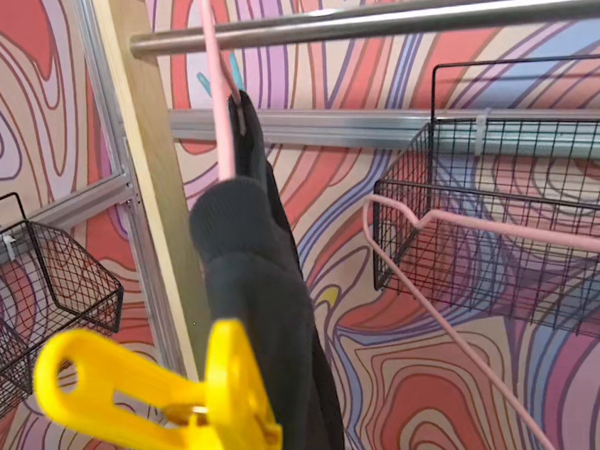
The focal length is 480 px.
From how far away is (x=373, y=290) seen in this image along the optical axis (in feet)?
2.02

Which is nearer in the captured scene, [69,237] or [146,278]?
[69,237]

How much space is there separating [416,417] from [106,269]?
1.590 feet

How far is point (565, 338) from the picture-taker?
1.749 ft

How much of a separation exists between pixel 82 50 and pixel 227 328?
0.65 metres

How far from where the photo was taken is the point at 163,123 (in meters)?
0.26

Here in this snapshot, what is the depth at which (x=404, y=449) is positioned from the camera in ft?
2.23

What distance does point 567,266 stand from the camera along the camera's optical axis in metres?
0.50

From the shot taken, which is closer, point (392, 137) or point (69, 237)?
point (392, 137)

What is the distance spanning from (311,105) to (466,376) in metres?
0.36

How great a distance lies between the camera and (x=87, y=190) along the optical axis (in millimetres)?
636

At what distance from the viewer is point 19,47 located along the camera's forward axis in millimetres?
547

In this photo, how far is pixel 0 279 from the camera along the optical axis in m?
0.53

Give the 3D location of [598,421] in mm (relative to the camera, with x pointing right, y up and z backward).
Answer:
(318, -202, -544)

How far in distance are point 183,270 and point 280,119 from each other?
11.82 inches

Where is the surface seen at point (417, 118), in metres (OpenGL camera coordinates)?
(0.107, 0.091, -0.485)

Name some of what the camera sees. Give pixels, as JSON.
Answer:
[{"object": "light blue scrap", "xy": [205, 79]}, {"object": "yellow pin", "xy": [162, 404]}]

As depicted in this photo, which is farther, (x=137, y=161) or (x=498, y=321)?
(x=498, y=321)
